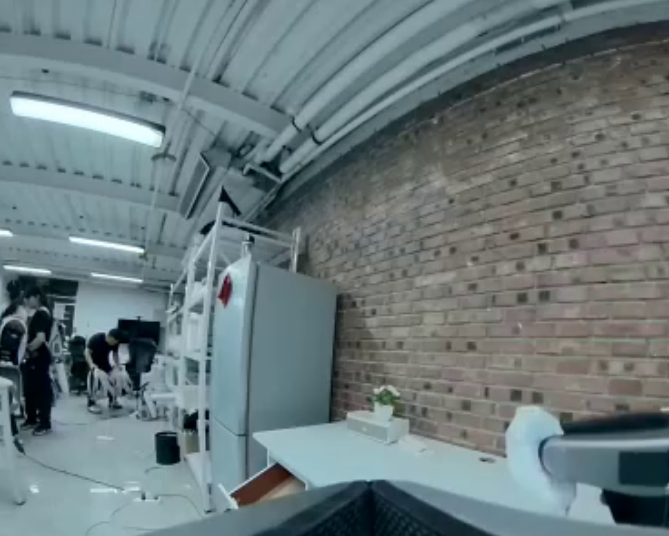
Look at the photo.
Taking depth into account, the spot at [382, 148] and the spot at [193, 124] are 1.7m apart.
Taking depth into account, the spot at [544, 502] and the spot at [397, 266] are 1.3m apart.
Taking depth into account, the spot at [280, 384] and the spot at [257, 435] are 0.3m apart.
The spot at [280, 384] sits 1.2m from the camera.
